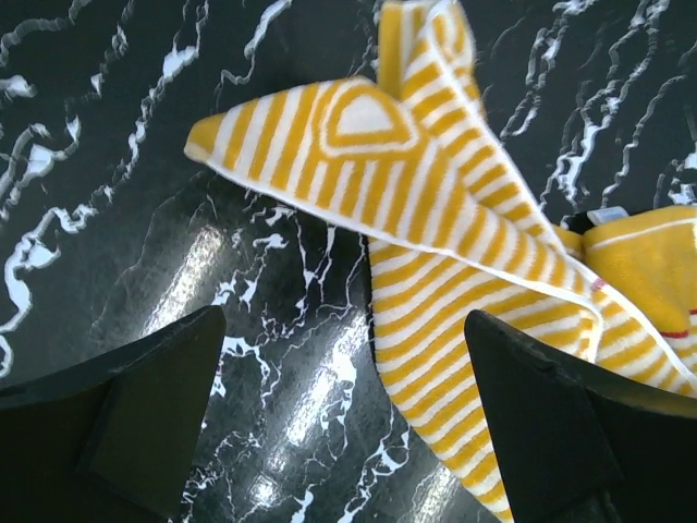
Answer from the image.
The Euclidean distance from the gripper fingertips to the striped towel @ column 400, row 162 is 5.4 inches.
